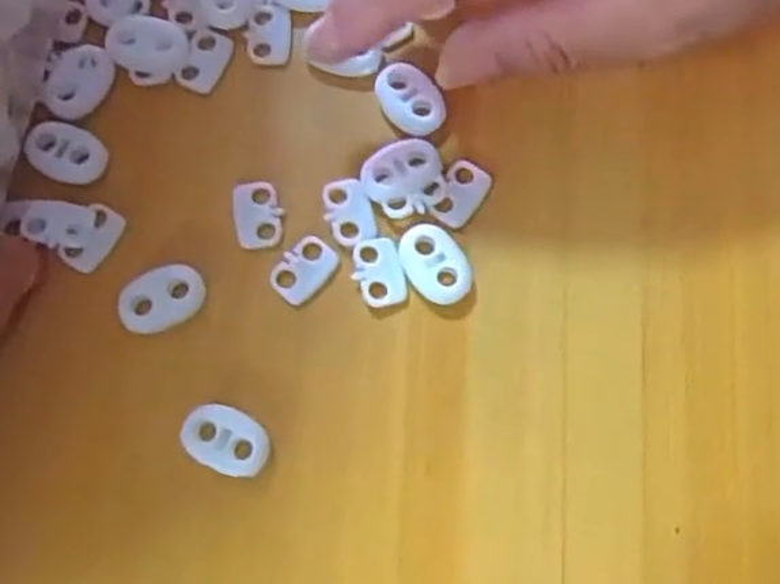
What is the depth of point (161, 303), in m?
0.215
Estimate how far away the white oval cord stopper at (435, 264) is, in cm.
21.8
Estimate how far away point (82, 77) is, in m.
0.229
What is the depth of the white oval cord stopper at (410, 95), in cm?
22.9
